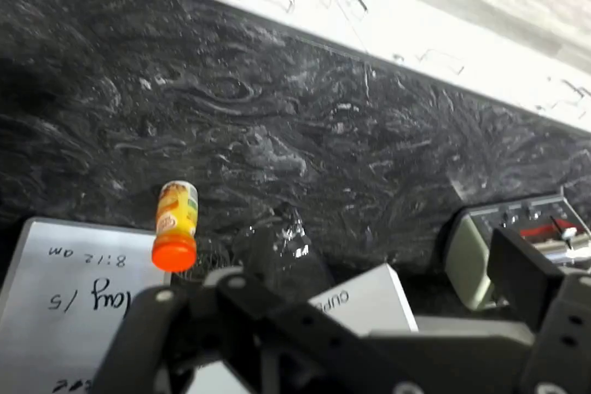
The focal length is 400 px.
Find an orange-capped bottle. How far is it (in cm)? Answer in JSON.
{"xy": [177, 224], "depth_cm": 71.5}
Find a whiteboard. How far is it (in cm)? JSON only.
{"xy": [77, 300], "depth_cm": 74.6}
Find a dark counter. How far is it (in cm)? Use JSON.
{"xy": [258, 148], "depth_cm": 75.0}
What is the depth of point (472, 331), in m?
1.24
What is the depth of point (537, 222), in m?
0.97
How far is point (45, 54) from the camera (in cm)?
54.8
